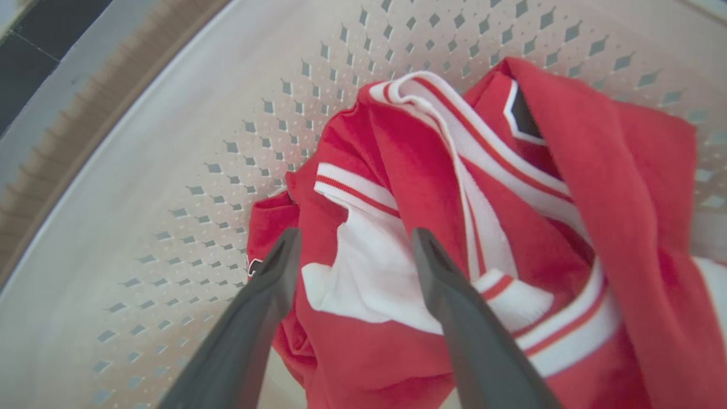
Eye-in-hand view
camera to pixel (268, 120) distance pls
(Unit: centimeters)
13.4 centimeters
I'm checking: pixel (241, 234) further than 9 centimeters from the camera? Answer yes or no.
yes
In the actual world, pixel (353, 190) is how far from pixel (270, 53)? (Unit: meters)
0.066 meters
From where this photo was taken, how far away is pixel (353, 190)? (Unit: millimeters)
123 millimeters
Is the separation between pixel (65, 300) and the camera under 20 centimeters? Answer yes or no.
yes
